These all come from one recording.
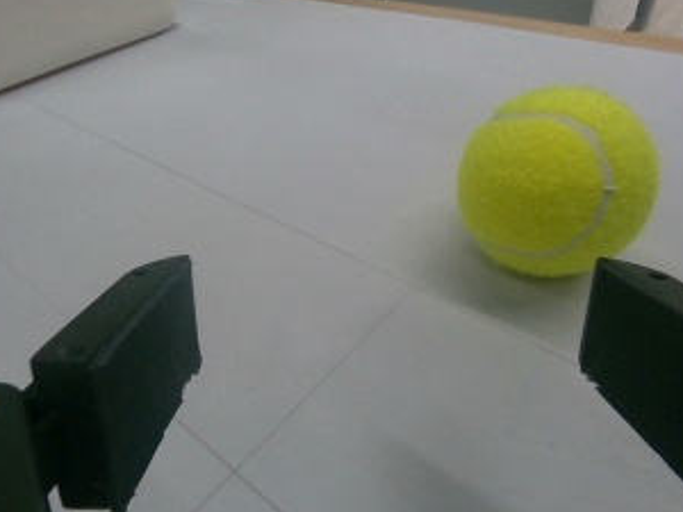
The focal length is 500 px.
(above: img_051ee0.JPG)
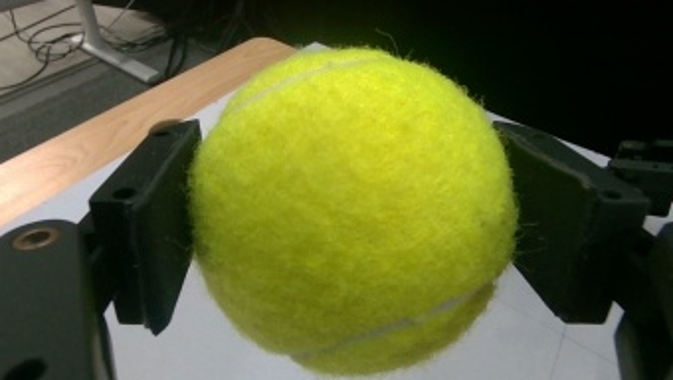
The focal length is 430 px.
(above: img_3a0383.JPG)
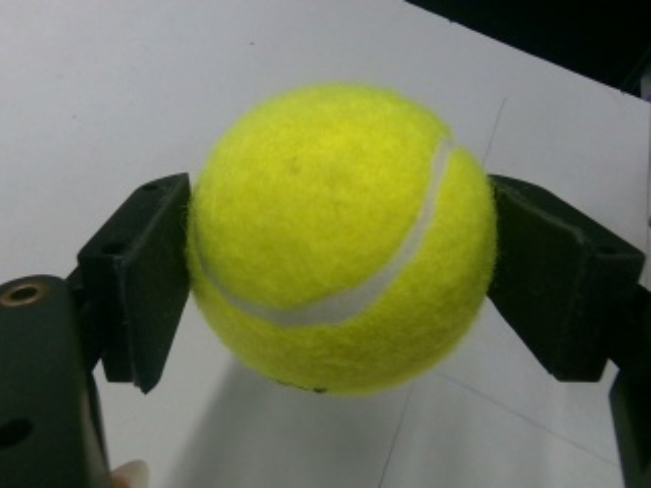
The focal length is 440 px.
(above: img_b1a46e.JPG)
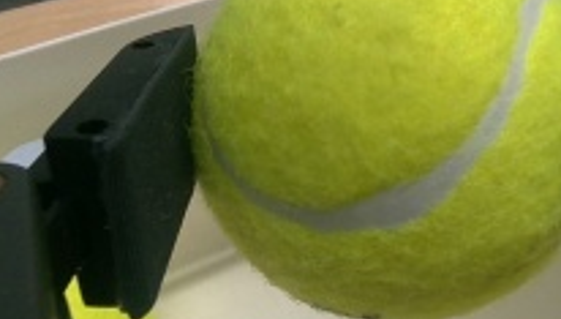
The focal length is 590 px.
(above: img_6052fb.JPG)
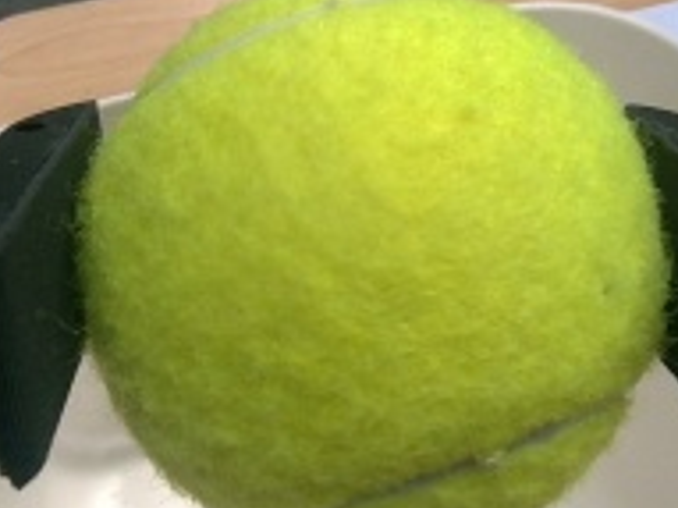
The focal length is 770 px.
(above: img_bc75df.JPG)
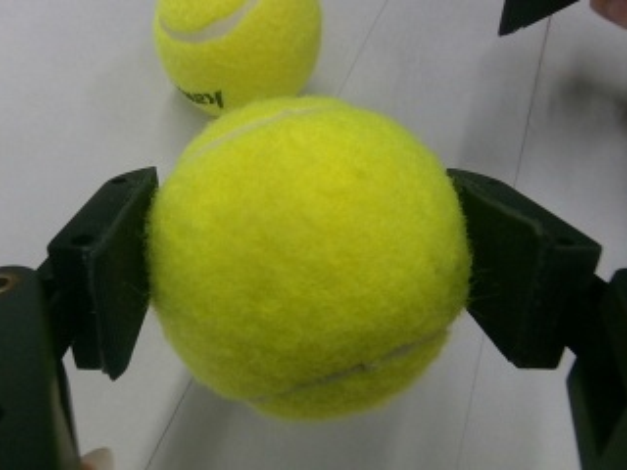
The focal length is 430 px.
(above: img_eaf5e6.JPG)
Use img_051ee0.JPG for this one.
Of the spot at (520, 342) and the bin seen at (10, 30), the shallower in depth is the spot at (520, 342).
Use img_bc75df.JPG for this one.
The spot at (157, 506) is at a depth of 244 millimeters.
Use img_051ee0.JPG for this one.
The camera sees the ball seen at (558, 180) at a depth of 151 millimeters.
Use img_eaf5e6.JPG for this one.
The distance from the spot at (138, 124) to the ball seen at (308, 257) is 143 millimeters.
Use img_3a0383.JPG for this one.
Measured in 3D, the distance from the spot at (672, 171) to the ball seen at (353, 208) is 318 millimeters.
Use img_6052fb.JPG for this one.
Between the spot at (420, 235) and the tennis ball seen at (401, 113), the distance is 17 millimeters.
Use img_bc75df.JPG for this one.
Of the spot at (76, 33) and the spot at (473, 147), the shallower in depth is the spot at (473, 147).
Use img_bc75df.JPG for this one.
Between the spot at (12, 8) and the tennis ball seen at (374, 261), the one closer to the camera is the tennis ball seen at (374, 261).
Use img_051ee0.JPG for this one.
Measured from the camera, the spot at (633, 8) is 1466 millimeters away.
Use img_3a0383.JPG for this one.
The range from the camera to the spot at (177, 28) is 1885 millimeters.
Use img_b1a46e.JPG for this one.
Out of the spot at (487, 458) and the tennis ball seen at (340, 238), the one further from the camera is the spot at (487, 458).
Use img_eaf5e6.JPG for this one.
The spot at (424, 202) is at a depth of 79 millimeters.
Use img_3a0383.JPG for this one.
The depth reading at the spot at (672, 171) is 300 millimeters.
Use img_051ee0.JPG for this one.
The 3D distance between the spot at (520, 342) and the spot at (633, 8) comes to 1711 millimeters.
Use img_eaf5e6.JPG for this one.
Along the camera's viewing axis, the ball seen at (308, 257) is 70 millimeters out.
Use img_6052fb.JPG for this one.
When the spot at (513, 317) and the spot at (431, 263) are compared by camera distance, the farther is the spot at (513, 317).
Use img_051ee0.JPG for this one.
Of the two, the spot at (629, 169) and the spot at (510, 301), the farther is the spot at (510, 301).
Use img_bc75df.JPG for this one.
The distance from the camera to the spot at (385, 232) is 73 millimeters.
